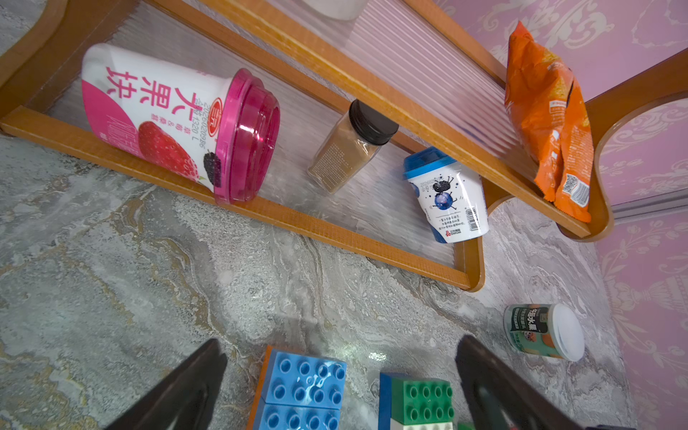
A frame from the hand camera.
In real life, the blue block at (304, 381) is about 65mm long.
The blue block at (304, 381) and the blue slab at (385, 377) differ in depth, and the closer of them is the blue block.
